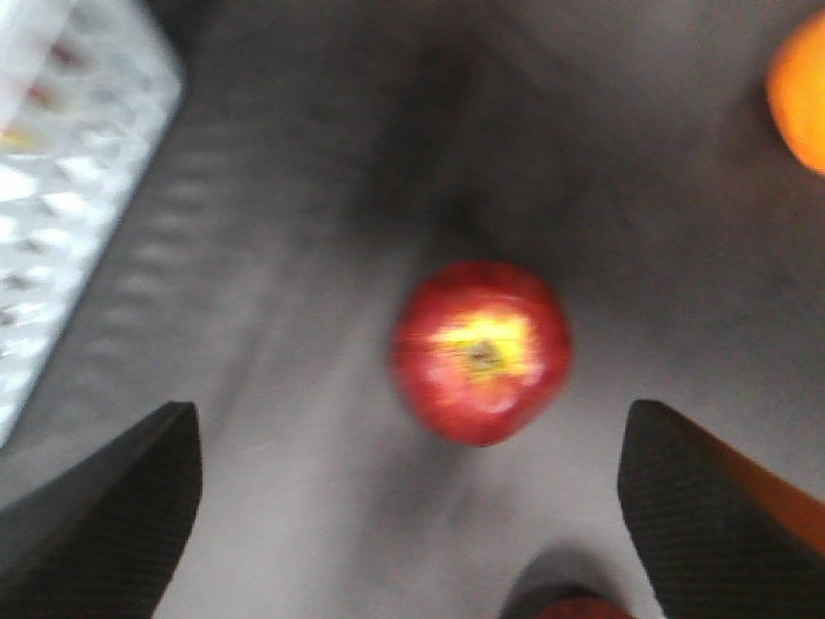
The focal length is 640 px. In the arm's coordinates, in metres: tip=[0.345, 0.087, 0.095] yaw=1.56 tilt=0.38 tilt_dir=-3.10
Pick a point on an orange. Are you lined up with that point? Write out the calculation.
Orange: pixel (797, 67)
Where the gripper would land: (417, 367)
Offset right in the image ≈ 0.169 m
Offset up in the image ≈ 0.135 m
Image right, in the arm's axes = (cos(yaw), sin(yaw)) = (cos(1.56), sin(1.56)) = (0.011, 1.000)
Image up, in the arm's axes = (-sin(yaw), cos(yaw)) = (-1.000, 0.011)
Move = offset right * image right + offset up * image up = 0.169 * (0.011, 1.000) + 0.135 * (-1.000, 0.011) = (-0.133, 0.170) m
Goal = tip + move = (0.345, 0.087) + (-0.133, 0.170) = (0.212, 0.257) m
Length of the move = sqrt((-0.133)^2 + 0.170^2) = 0.216 m
Lined up (within 0.02 m)? 0.216 >= 0.02, so no
